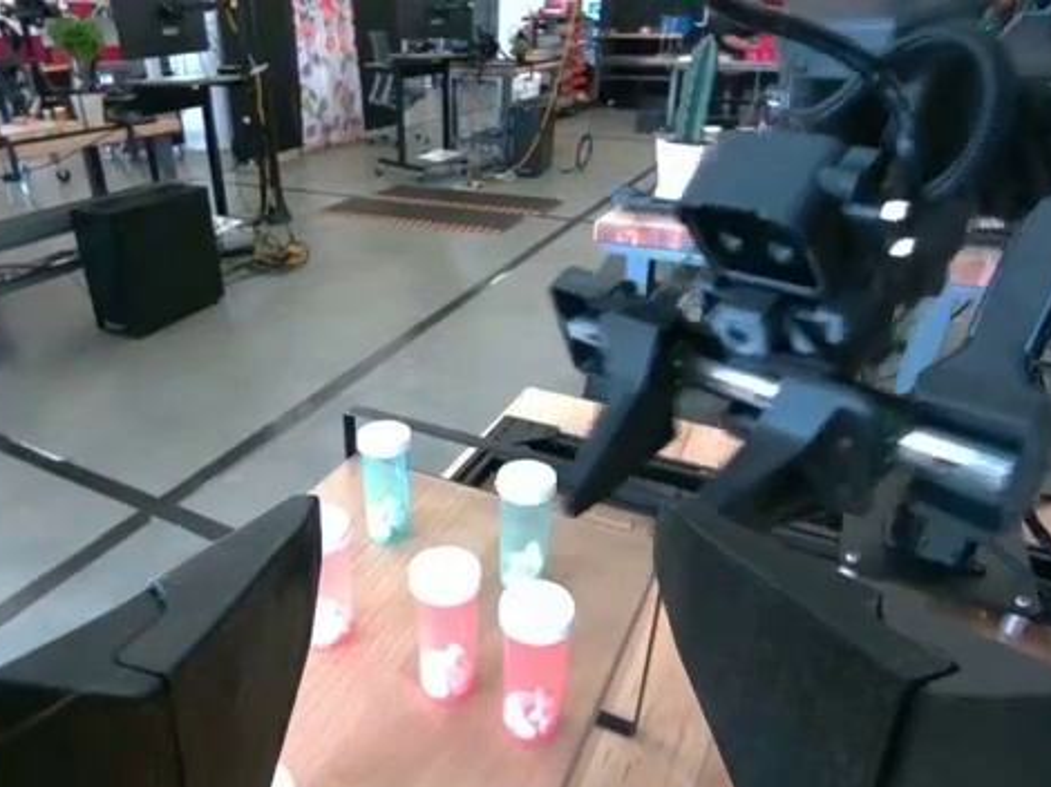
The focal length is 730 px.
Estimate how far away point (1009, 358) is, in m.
0.462
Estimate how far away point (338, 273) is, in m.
3.938
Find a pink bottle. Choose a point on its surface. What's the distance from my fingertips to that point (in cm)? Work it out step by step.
Where the fingertips would meet: pixel (503, 535), depth: about 11.0 cm
Pink bottle: pixel (537, 604), depth: about 25.8 cm
Ahead = object depth - fingertip depth = 25.8 - 11.0 = 14.8 cm
Right of the fingertips: about 2.6 cm
Down from the fingertips: about 5.1 cm
Distance = sqrt(ahead^2 + right^2 + down^2) = sqrt(14.8^2 + 2.6^2 + 5.1^2) = 15.9 cm
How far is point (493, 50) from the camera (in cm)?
565.9
